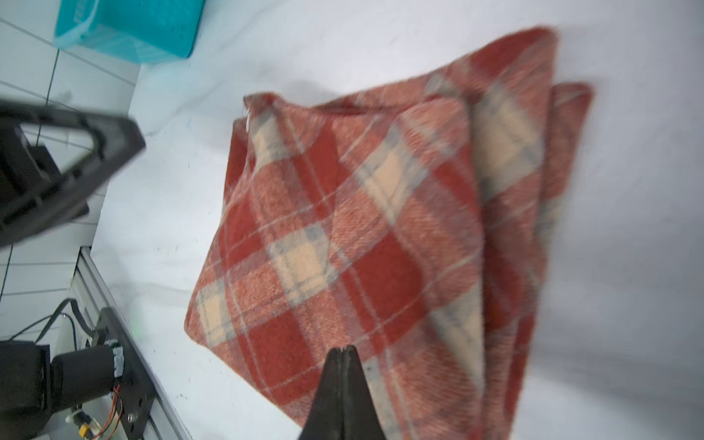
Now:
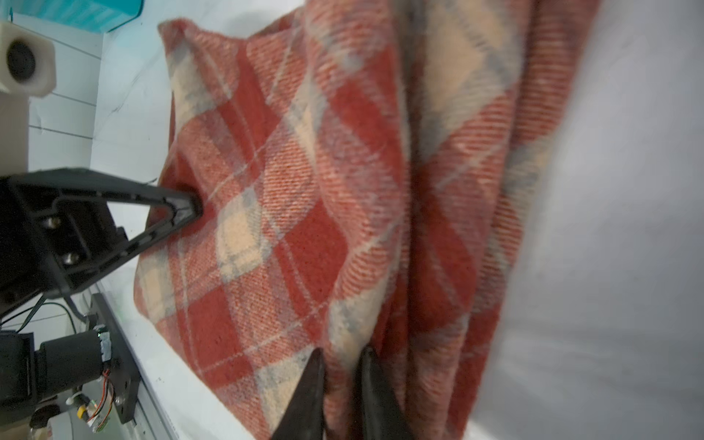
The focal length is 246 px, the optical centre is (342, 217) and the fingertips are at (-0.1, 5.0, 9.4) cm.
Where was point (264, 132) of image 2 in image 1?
[335, 182]
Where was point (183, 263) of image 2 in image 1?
[233, 293]
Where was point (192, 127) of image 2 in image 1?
[269, 169]
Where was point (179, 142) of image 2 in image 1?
[255, 179]
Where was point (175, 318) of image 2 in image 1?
[236, 342]
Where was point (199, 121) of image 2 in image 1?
[275, 165]
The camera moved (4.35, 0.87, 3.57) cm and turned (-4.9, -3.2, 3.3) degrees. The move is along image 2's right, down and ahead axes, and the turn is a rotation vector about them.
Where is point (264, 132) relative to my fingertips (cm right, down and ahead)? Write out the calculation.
In image 1: (335, 182)
Lens distortion: small
Corrected for the turn = (335, 182) rotated by (4.9, 3.2, -3.3) degrees = (346, 160)
Shift in x = 346 - 264 = 82 px
Pixels from centre = 346 - 342 = 4 px
Depth = (focal length × move right - pixels from centre × move ahead) / shift = (246 × 4.35 - 4 × 3.57) / 82 = (1070.1 - 14.28) / 82 = 1055.82 / 82 = 12.9 cm
Right of the camera ≈ -4.1 cm
Down from the camera ≈ -4.2 cm
Offset = (right, down, depth) - fingertips = (-4.1, -4.2, 12.9) - (-0.1, 5.0, 9.4) = (-4.0, -9.2, 3.5) cm
Between the fingers? no
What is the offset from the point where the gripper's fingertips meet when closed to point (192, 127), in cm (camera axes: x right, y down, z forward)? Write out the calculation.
In image 1: (269, 169)
Lens distortion: small
Corrected for the turn = (269, 169) rotated by (4.9, 3.2, -3.3) degrees = (279, 152)
Shift in x = 279 - 192 = 87 px
Pixels from centre = 279 - 342 = -63 px
Depth = (focal length × move right - pixels from centre × move ahead) / shift = (246 × 4.35 - (-63) × 3.57) / 87 = (1070.1 - (-224.91)) / 87 = 1295.01 / 87 = 14.9 cm
Right of the camera ≈ -9.1 cm
Down from the camera ≈ -5.1 cm
Offset = (right, down, depth) - fingertips = (-9.1, -5.1, 14.9) - (-0.1, 5.0, 9.4) = (-9.0, -10.1, 5.5) cm
Between the fingers? no
